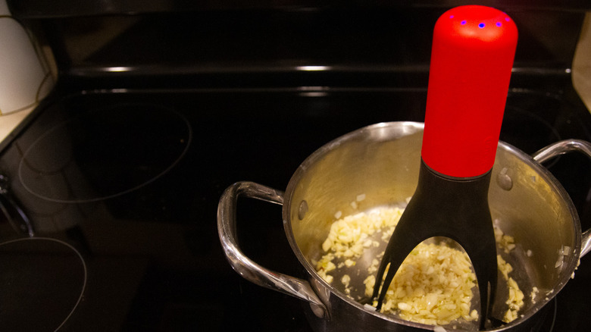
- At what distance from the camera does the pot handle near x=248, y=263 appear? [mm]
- ~354 mm
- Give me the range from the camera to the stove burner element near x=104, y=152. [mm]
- ~551 mm
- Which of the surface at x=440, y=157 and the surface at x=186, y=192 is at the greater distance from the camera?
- the surface at x=186, y=192
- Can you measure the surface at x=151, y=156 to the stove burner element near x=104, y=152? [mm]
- ~44 mm
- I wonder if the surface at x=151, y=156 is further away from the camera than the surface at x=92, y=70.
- no
